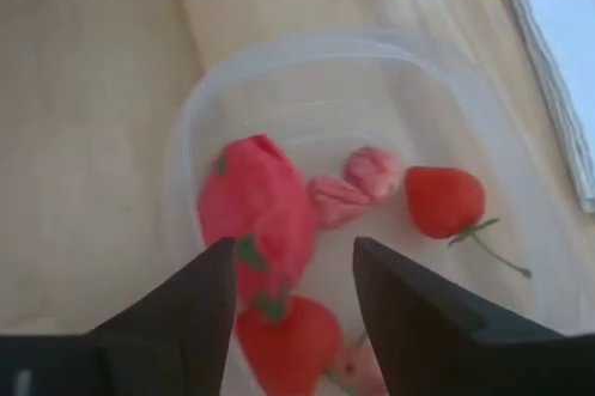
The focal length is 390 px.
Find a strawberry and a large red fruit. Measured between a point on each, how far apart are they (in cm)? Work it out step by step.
Strawberry: pixel (443, 190), depth ~ 18.9 cm
Large red fruit: pixel (292, 346), depth ~ 14.3 cm
Difference across the image ~ 9.6 cm
Depth difference = 18.9 - 14.3 = 4.6 cm
Total distance = sqrt(difference across the image**2 + depth difference**2) = sqrt(9.6**2 + 4.6**2) = 10.6 cm
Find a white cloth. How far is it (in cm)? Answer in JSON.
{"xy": [580, 37], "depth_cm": 30.3}
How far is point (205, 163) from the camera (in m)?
0.188
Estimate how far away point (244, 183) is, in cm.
14.3
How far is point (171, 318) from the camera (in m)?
0.061
